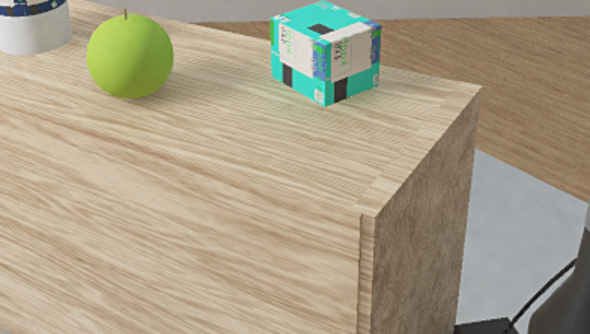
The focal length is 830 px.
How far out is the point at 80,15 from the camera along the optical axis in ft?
2.773

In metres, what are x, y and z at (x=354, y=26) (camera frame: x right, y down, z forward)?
(0.047, -0.113, 0.672)

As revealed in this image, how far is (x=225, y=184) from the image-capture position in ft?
1.985

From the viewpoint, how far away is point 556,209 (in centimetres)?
108.8

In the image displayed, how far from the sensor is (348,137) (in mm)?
638

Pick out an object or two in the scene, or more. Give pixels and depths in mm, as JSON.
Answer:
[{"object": "box", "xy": [325, 51], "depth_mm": 648}]

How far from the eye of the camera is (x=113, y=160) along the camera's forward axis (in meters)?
0.657

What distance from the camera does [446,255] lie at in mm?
744

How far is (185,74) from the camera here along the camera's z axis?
0.728m

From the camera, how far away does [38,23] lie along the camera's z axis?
0.753 m

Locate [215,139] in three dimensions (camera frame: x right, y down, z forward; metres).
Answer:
(-0.061, -0.021, 0.636)
